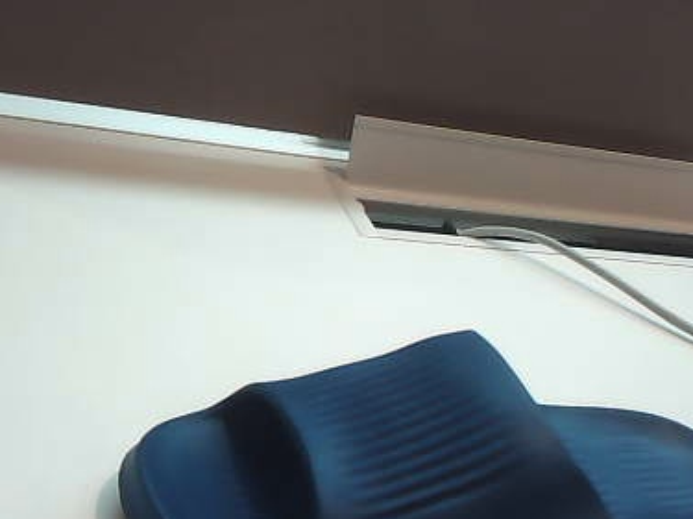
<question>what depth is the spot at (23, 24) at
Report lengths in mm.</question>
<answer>It's about 627 millimetres away.</answer>
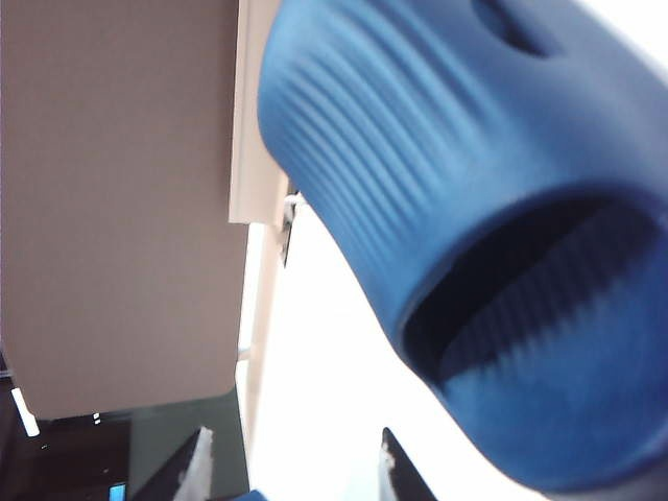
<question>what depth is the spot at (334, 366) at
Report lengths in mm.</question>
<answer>It's about 372 millimetres away.</answer>
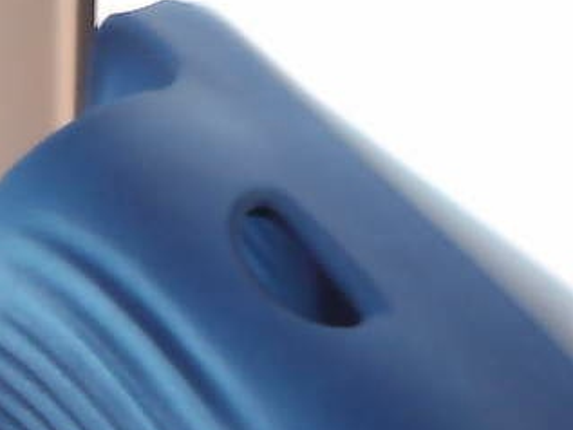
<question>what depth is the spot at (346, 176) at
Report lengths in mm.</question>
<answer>It's about 165 millimetres away.</answer>
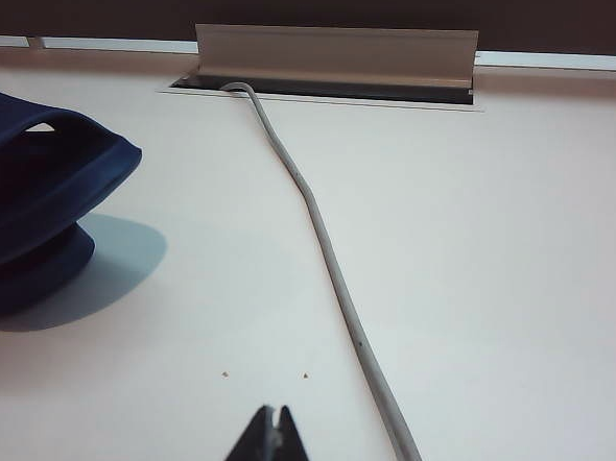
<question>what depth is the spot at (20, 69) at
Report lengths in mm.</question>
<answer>It's about 699 millimetres away.</answer>
